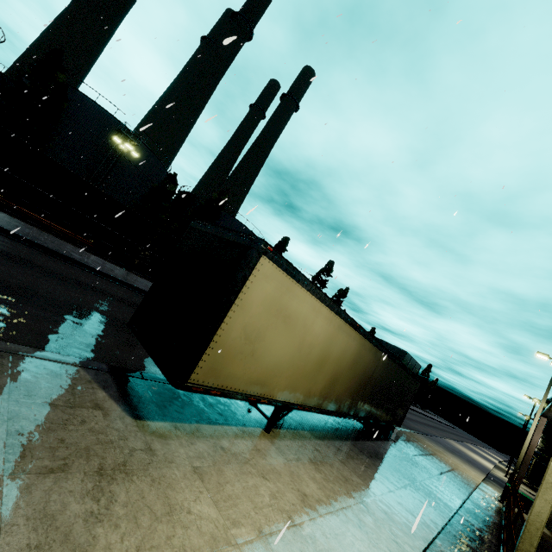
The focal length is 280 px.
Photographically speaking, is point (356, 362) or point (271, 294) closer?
point (271, 294)

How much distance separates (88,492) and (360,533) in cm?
470

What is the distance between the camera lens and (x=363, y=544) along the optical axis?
473 centimetres

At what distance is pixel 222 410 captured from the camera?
671 cm

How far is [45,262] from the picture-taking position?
1179cm

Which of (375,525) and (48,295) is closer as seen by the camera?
(375,525)

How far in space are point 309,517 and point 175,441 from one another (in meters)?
2.58

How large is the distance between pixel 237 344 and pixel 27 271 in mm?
9089

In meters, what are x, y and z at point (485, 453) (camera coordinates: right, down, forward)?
(41.87, 35.48, 55.25)

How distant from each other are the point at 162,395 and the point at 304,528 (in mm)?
3526

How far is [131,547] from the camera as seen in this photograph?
2.67 metres

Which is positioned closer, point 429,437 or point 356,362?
point 356,362

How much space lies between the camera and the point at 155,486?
3.51 m

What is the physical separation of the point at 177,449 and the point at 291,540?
2.11 meters

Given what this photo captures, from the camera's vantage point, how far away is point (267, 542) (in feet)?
11.9

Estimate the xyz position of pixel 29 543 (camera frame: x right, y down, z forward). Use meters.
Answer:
(-2.02, 2.20, 2.27)

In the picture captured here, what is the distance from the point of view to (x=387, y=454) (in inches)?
451

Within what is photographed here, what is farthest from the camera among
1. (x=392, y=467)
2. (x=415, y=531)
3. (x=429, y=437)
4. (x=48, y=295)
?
(x=429, y=437)

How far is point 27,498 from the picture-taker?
8.43 feet

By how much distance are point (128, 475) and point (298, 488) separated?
3338mm

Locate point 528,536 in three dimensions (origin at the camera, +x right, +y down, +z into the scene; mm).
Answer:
(5152, 5311, 5637)

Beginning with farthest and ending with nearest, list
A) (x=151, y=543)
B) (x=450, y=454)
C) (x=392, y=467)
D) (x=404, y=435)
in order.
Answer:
(x=450, y=454)
(x=404, y=435)
(x=392, y=467)
(x=151, y=543)

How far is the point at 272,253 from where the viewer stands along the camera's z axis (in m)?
5.10
